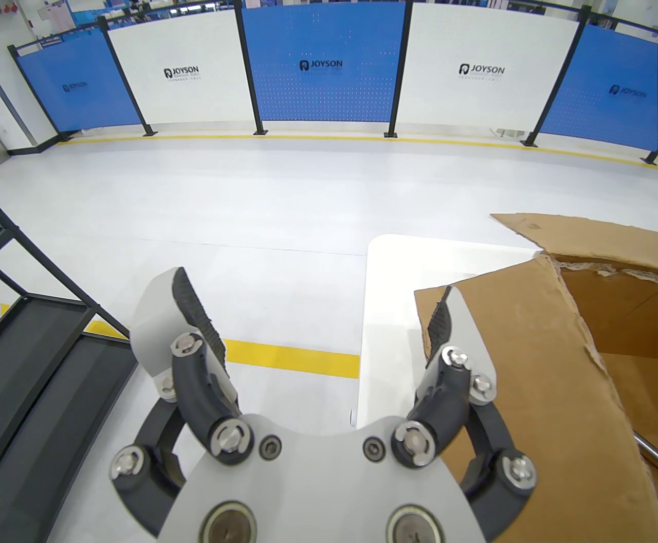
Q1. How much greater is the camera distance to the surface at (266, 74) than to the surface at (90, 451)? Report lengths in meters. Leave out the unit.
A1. 1.58

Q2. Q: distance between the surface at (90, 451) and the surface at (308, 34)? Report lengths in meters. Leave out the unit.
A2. 3.19

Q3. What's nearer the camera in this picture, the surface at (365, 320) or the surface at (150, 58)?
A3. surface at (365, 320)

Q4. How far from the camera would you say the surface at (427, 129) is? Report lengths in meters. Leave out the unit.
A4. 2.55

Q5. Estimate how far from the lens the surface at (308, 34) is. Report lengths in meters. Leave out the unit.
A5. 2.10

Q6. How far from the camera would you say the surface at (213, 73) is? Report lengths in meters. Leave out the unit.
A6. 2.42

